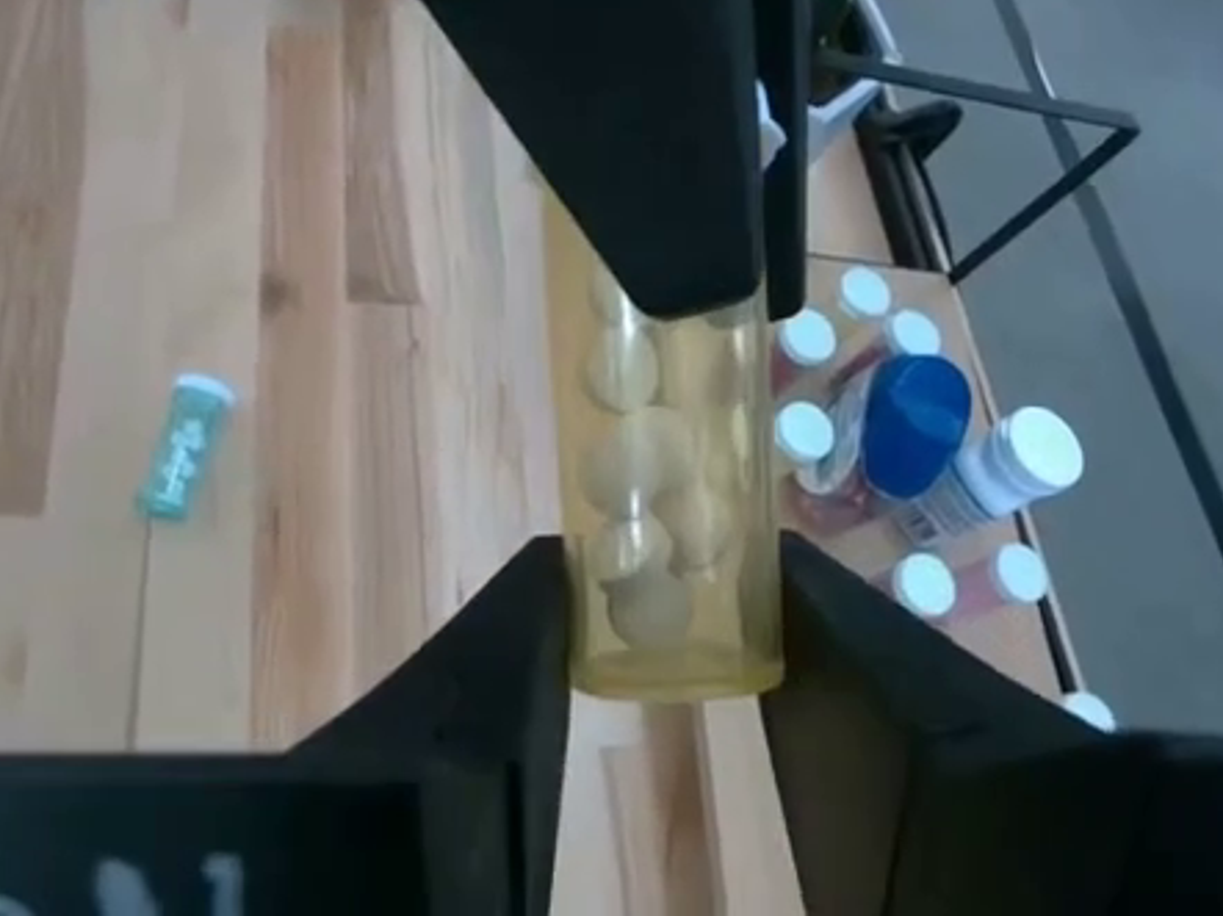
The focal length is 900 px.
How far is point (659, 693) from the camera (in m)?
0.095
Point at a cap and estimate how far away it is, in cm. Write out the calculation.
Location: (936, 593)
Edge pixels: (902, 561), (950, 610)
Span in pixels = sqrt((950 - 902)**2 + (610 - 561)**2) = 69 px
Physical span ~ 2.9 cm
Distance from the camera = focal length * physical span / span in pixels = 900 * 2.9 / 69 = 37.8 cm
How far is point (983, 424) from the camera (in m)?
0.507
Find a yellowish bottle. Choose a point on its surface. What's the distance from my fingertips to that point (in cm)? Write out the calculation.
Where the fingertips would meet: pixel (653, 574), depth ~ 10.9 cm
Yellowish bottle: pixel (659, 380), depth ~ 9.7 cm
Forward = object depth - fingertip depth = 9.7 - 10.9 = -1.2 cm
Right of the fingertips ~ 0.0 cm
Down from the fingertips ~ -2.3 cm
Total distance = sqrt(forward**2 + right**2 + down**2) = sqrt((-1.2)**2 + 0.0**2 + (-2.3)**2) = 2.6 cm
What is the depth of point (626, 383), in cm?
9.8
